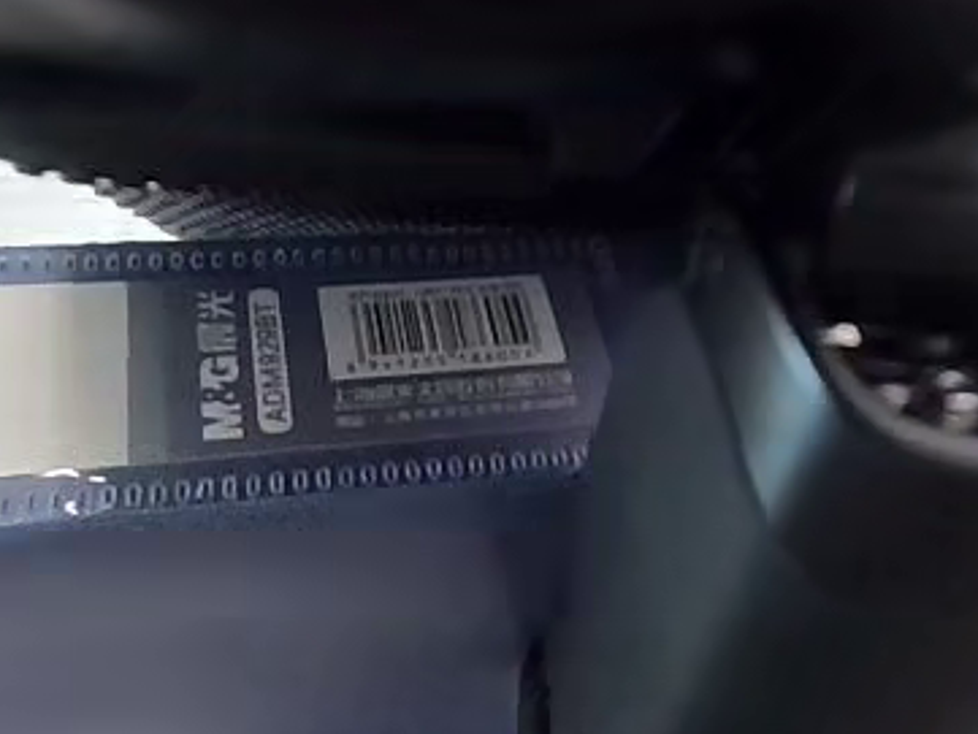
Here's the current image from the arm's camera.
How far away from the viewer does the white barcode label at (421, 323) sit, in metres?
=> 0.085 metres
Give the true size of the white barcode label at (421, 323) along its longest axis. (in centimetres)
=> 2.4 centimetres
